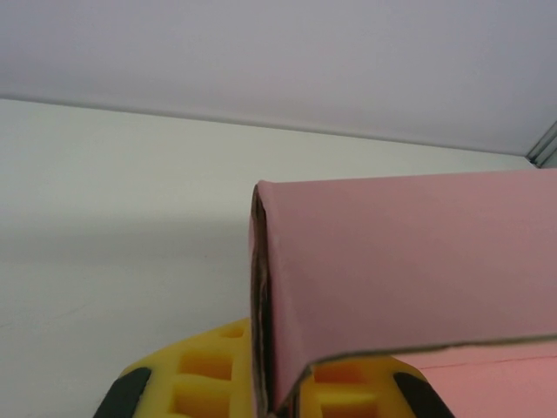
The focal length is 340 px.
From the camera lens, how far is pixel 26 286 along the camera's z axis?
27.8 cm

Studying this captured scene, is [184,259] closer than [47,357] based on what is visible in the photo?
No

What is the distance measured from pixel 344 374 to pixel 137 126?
1.565 ft

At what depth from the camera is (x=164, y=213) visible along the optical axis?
37.0 cm

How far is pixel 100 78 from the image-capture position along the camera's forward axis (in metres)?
0.484

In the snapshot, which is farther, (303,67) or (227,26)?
(303,67)

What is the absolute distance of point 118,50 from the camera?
1.523ft

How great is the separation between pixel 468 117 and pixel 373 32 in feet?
0.911

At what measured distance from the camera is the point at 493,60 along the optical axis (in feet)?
1.874

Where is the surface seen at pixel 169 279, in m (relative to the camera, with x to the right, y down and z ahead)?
(-0.098, 0.065, 0.313)

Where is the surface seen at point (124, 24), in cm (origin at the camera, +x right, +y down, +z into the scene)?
(-19.9, -24.2, 44.4)

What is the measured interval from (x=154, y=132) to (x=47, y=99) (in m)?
0.170

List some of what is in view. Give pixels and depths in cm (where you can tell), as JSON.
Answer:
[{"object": "paper box", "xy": [409, 261]}, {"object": "white desk", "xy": [113, 218], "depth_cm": 35.0}]

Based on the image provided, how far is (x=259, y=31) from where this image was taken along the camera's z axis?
48.0 cm

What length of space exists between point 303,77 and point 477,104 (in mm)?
344

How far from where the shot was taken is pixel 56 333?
25.7 cm

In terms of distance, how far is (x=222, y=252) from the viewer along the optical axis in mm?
350

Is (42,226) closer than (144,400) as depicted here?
No
